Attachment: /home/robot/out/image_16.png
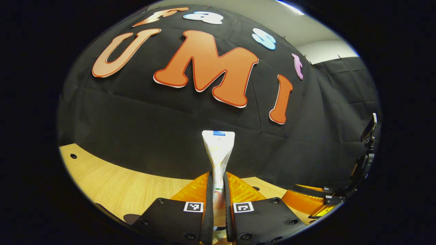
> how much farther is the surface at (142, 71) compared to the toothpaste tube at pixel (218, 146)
~0.128 metres
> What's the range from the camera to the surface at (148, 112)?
~0.318 metres
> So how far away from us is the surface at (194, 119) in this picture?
~0.391 metres
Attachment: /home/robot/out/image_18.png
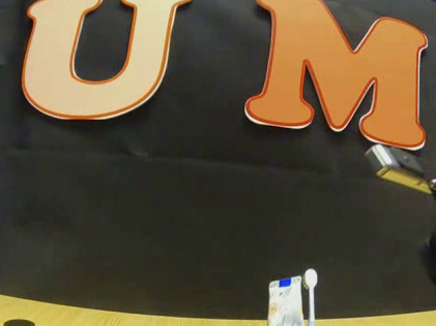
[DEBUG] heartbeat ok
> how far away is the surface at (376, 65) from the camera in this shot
~0.584 metres
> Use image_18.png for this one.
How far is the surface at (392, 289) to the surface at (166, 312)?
~0.503 metres
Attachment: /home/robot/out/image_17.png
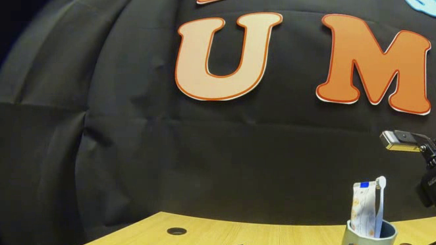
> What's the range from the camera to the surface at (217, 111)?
~0.593 metres
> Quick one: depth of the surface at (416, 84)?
~0.411 metres
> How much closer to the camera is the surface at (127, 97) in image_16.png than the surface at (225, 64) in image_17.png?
0.315 metres
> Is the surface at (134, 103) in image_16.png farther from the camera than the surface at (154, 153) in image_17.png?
No
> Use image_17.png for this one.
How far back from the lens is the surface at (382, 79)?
~0.449 metres
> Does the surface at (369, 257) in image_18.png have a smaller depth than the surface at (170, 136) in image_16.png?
No
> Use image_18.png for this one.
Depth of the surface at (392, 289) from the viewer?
~0.618 metres
